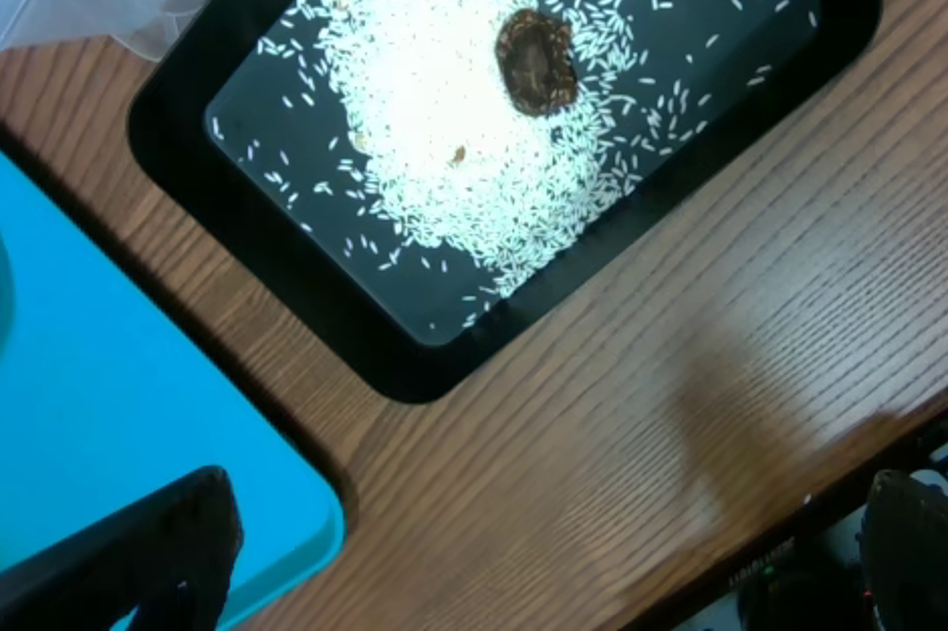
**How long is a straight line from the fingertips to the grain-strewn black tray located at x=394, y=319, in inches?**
10.3

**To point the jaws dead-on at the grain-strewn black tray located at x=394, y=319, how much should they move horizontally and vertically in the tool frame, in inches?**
left: 3.2, down: 3.8

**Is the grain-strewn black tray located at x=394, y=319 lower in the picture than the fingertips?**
no

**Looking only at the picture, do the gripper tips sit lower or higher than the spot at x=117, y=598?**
higher

